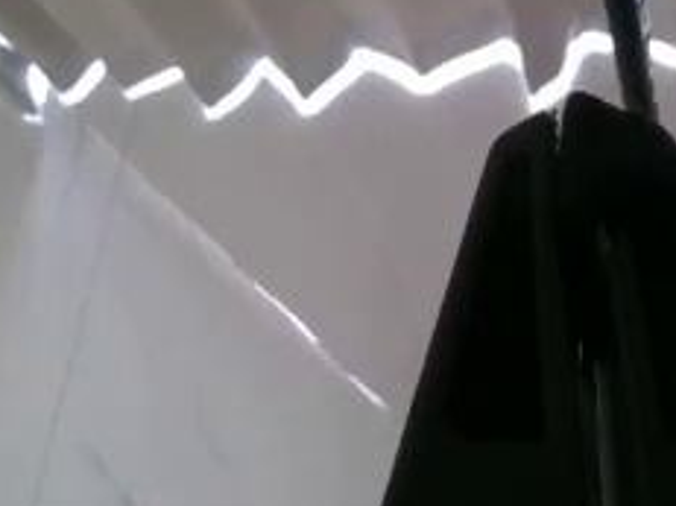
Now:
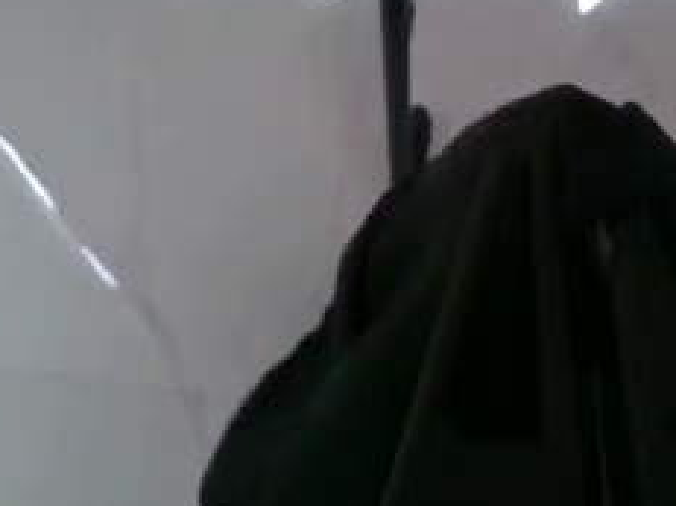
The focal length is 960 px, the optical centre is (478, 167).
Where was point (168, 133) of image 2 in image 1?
[423, 270]
